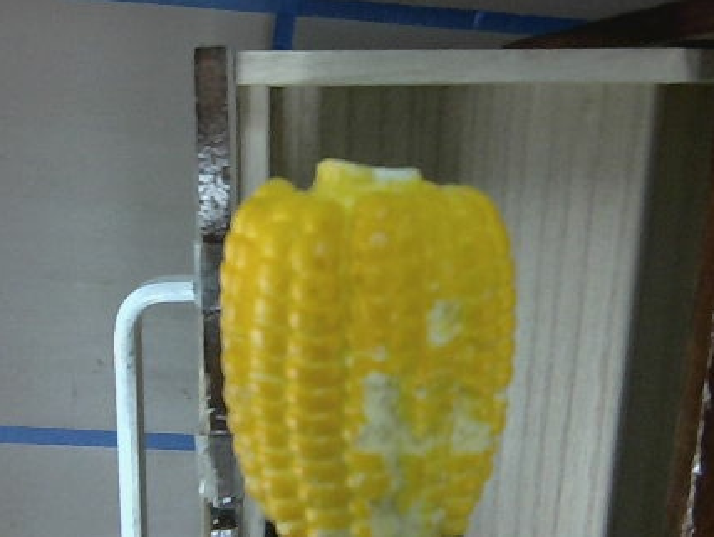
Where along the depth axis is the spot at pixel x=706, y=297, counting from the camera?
21.3 centimetres
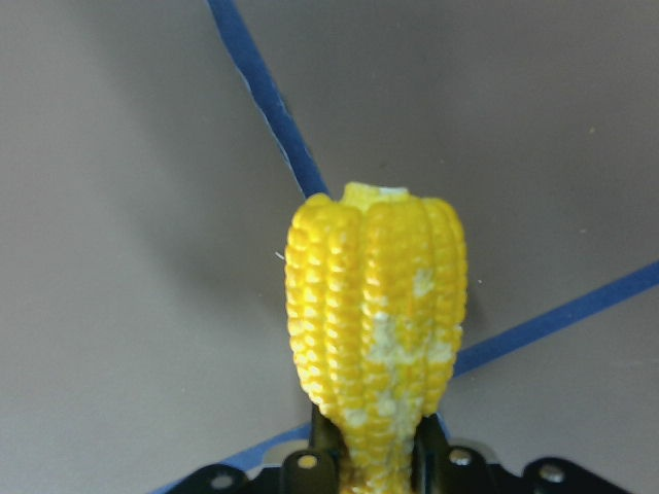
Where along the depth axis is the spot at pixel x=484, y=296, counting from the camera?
20.5 centimetres
